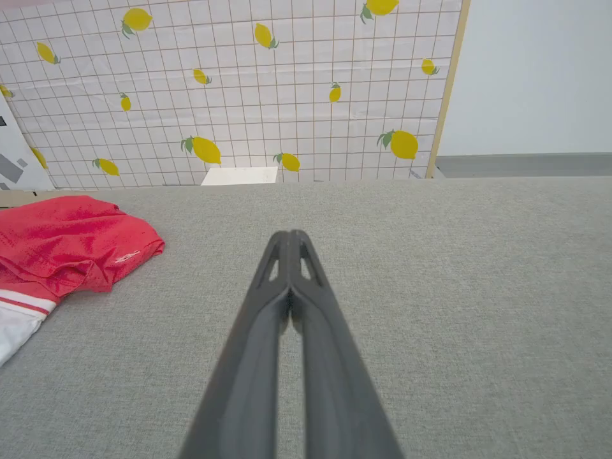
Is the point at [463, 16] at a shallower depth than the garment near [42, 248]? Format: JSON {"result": false}
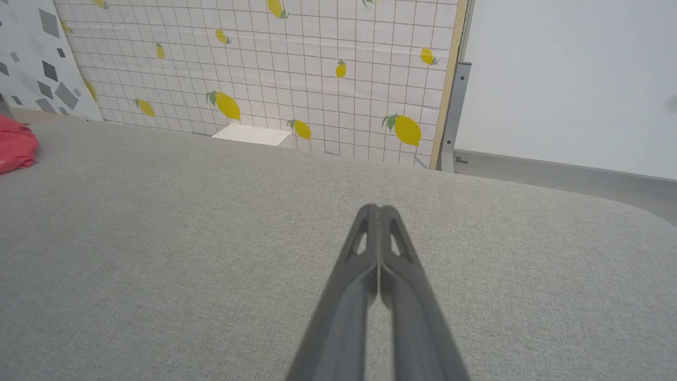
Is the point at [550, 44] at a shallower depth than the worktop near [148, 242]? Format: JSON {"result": false}
